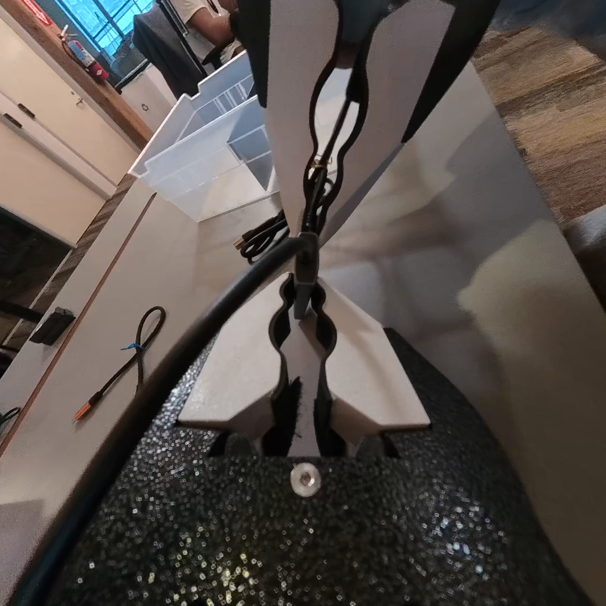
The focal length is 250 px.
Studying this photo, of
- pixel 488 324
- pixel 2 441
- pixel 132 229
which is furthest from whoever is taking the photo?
pixel 132 229

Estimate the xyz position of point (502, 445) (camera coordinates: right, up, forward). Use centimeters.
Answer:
(9.7, -6.9, 12.3)

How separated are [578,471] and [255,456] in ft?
0.469

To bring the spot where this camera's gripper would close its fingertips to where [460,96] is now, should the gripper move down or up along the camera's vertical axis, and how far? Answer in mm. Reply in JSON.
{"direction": "up", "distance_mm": 198}

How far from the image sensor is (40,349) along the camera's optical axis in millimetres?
426

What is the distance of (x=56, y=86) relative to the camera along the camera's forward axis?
11.180 ft

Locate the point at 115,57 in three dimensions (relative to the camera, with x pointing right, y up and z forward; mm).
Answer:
(-2786, 3654, 3781)

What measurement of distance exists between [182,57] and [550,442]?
2255 millimetres

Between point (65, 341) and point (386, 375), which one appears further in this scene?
point (65, 341)

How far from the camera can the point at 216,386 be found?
0.072m

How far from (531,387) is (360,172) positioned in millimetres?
136

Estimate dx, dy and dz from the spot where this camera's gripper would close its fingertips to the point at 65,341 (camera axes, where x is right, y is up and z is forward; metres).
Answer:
(-0.374, -0.075, 0.248)

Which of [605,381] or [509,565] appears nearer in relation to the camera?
[509,565]

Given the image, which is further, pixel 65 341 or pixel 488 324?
pixel 65 341

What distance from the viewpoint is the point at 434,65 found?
95mm

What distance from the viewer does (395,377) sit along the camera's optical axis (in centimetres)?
7.5

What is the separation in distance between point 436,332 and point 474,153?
17.0cm

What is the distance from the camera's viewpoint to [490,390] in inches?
5.33

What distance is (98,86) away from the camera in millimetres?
2577

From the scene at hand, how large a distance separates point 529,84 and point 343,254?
5.672 feet

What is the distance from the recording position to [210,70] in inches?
63.57

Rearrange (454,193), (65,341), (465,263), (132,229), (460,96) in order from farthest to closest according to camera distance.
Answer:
1. (132,229)
2. (65,341)
3. (460,96)
4. (454,193)
5. (465,263)

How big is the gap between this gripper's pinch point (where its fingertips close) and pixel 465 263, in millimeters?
114

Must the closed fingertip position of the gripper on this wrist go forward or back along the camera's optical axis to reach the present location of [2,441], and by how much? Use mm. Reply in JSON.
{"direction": "forward", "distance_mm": 183}

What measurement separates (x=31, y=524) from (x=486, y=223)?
1.537 feet

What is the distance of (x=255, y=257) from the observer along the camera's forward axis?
27.1cm

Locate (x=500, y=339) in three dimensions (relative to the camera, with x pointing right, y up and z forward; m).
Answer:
(0.112, -0.021, 0.144)
